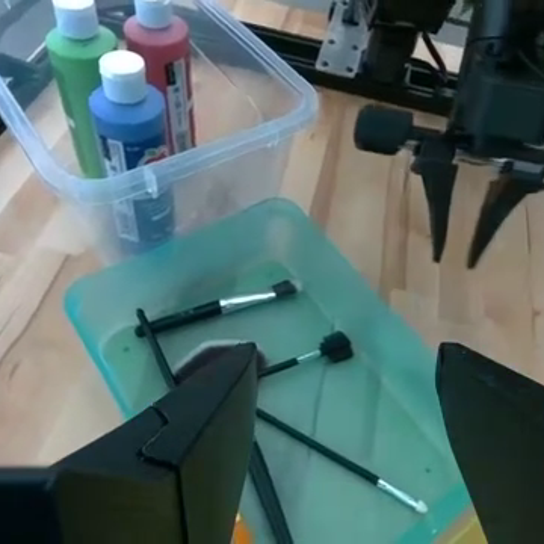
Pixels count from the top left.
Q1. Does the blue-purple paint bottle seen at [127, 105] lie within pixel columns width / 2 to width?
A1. No

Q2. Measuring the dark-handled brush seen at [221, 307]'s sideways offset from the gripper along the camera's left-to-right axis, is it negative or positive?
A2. Negative

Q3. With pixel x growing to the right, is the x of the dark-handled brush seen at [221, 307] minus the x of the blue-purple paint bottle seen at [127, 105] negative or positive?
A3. Positive

